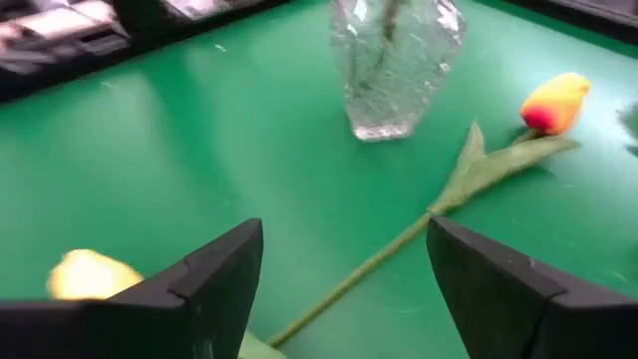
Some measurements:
**Question:** what length is the orange-tipped tulip at (x=555, y=103)
Give it in m. A rough figure will do.
**Answer:** 0.05

